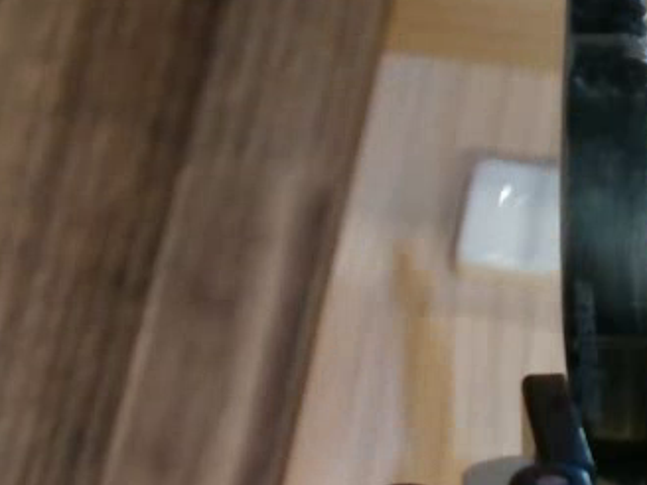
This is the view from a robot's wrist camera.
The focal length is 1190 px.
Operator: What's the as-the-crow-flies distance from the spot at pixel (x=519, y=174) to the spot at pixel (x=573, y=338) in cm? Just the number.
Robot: 27.9
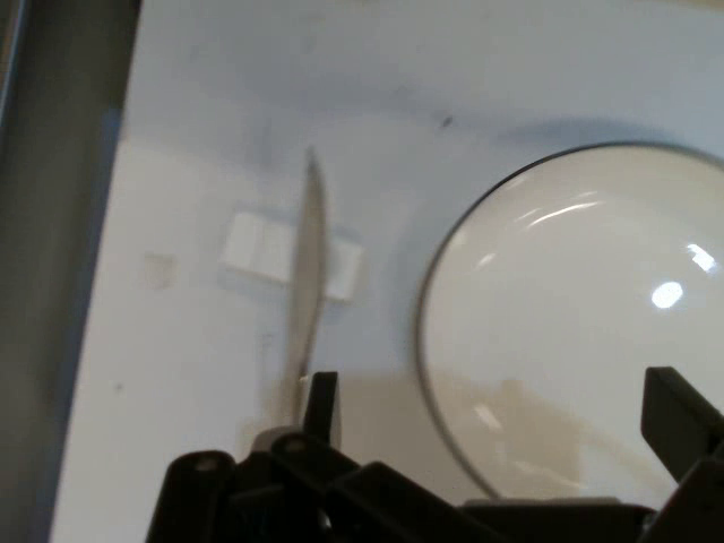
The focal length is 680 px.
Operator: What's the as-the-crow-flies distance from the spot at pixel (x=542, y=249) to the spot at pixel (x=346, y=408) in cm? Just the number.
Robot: 13.1
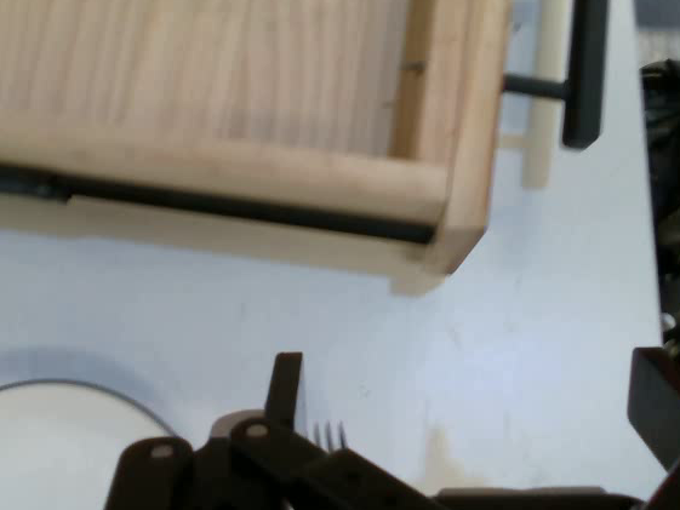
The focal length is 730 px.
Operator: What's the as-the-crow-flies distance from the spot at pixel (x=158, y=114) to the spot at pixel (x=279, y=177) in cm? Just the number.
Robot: 14.2
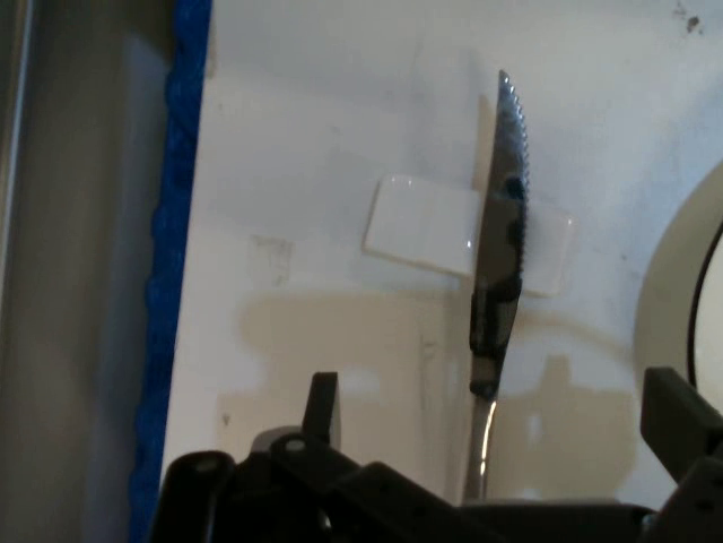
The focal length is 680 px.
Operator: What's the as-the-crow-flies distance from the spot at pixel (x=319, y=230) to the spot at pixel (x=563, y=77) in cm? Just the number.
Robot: 11.3
